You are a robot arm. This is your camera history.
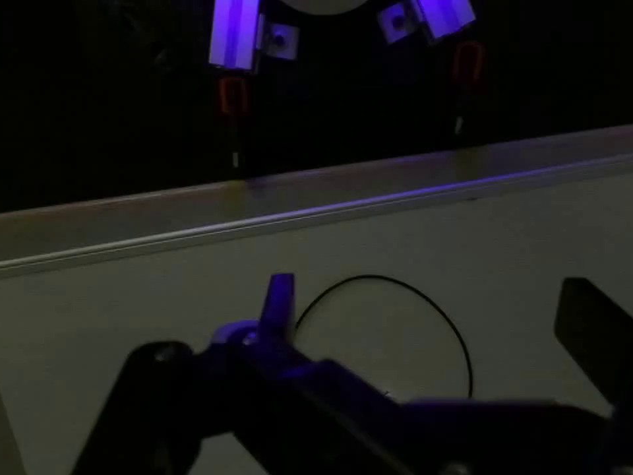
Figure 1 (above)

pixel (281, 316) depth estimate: 5.0 in
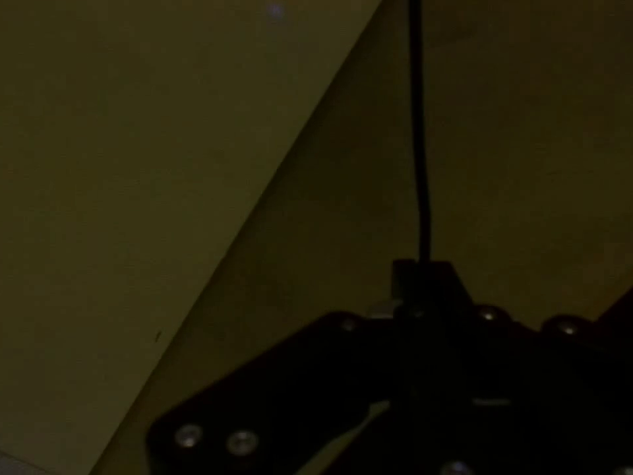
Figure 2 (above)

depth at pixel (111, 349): 8.6 in
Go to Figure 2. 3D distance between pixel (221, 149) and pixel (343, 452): 5.0 in
